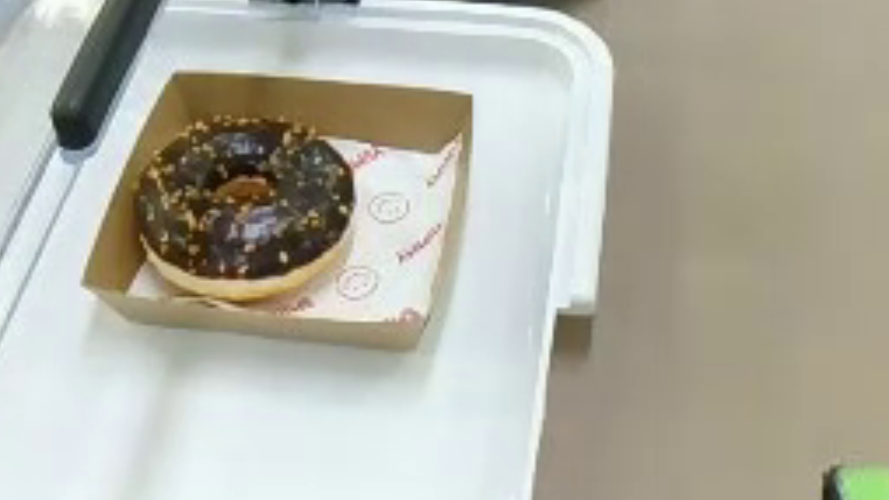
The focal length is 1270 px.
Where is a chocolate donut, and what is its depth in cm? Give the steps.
Position in the image: (246, 194)
Opposite edges: (138, 209), (351, 209)
Span in the image = 351 − 138 = 213 px
Physical span ≈ 9.2 cm
Distance = focal length × physical span / span in the image = 1270 × 9.2 / 213 = 54.9 cm
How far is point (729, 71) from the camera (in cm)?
66.8
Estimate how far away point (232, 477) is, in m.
0.463
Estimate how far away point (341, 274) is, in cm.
53.7
